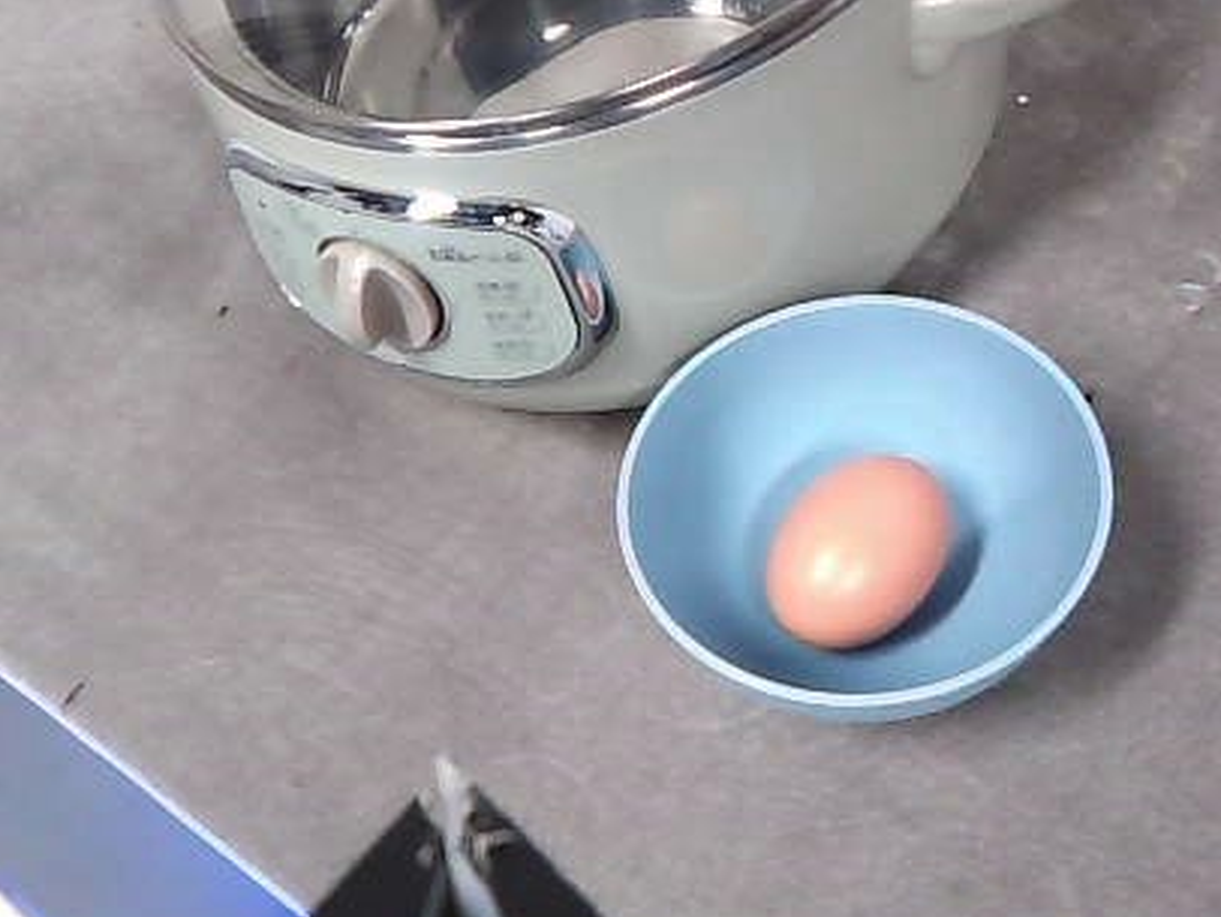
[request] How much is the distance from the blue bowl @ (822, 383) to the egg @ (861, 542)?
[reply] 5.5 cm
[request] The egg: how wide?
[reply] 5.7 cm
